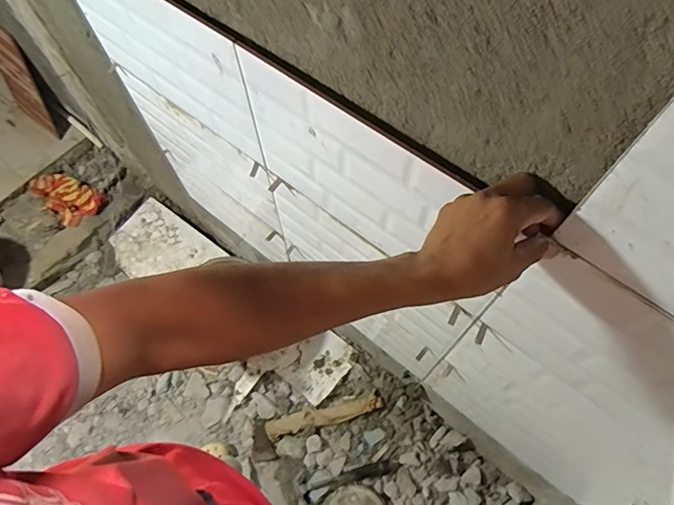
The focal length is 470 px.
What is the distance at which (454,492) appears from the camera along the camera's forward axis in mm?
1327

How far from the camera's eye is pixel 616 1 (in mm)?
273

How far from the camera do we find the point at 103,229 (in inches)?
63.90

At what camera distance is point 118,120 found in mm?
1275

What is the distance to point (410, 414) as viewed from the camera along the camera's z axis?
53.37 inches

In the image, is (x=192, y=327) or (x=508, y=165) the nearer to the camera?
(x=192, y=327)

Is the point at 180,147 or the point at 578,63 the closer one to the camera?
the point at 578,63

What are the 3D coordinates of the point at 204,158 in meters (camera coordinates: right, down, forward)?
(-0.295, -0.208, 1.042)

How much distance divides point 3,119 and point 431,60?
6.447ft

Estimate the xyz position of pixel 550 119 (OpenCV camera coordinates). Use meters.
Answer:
(0.162, -0.101, 0.362)

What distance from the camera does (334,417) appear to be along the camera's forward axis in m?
1.359

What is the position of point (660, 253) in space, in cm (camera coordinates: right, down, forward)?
(24.6, 0.1, 36.3)

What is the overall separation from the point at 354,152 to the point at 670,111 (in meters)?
0.332

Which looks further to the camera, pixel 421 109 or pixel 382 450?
pixel 382 450

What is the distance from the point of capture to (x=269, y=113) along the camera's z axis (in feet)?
2.031

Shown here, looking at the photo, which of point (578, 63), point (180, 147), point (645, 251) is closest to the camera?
point (578, 63)

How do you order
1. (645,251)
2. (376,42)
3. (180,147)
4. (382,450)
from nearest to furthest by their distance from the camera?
(645,251) → (376,42) → (180,147) → (382,450)

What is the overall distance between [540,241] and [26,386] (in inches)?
15.33

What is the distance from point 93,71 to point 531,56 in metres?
1.099

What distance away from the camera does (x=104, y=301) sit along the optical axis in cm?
31.1

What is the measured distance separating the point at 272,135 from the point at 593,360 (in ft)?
1.645

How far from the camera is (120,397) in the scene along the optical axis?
1.448 m

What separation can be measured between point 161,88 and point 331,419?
0.978 m
